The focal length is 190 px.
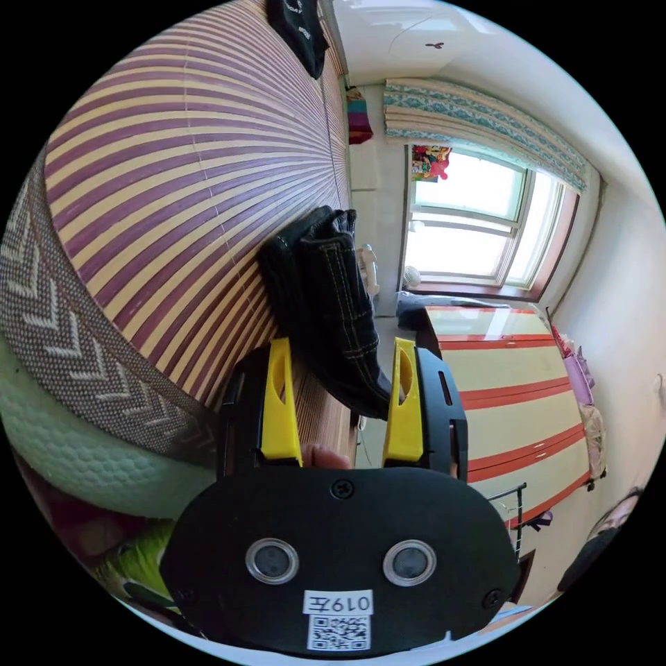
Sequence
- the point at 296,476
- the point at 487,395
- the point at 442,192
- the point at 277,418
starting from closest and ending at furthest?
the point at 296,476 → the point at 277,418 → the point at 487,395 → the point at 442,192

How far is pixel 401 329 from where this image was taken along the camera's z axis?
8.382ft

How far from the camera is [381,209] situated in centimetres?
161.7

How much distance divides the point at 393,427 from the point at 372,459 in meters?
2.20

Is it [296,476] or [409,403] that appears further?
[409,403]

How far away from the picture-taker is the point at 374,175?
4.401 feet

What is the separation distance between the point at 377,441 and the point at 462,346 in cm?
133.4

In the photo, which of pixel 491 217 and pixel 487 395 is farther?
pixel 491 217

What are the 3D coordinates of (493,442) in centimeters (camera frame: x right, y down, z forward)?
(112.4, 74.5, 100.6)

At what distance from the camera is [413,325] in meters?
2.35

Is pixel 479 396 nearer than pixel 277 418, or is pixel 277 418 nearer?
pixel 277 418

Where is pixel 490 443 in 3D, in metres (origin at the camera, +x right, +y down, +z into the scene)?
(1.092, 0.750, 1.008)

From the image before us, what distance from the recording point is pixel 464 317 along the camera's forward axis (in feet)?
6.12

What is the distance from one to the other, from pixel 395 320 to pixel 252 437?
109.93 inches

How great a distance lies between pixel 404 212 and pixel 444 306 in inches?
44.36

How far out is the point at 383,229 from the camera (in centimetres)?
179.8

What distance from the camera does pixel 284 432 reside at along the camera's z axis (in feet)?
0.23

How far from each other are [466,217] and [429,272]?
2.962 ft

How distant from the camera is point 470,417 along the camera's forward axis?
115.3cm

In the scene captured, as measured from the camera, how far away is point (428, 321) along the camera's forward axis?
194.6 centimetres

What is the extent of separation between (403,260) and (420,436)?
2.34 metres

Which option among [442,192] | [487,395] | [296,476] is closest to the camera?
[296,476]

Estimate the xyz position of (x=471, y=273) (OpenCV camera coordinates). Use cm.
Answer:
(193.7, -94.7, 233.7)
